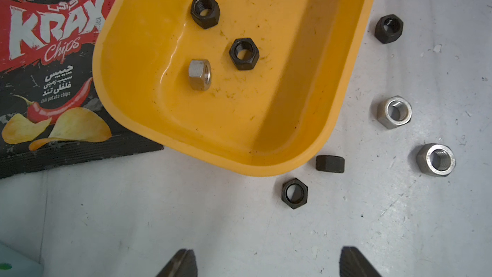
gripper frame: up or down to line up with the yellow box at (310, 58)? up
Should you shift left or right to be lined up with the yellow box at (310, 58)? right
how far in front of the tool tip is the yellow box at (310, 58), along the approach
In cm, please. 15.0 cm
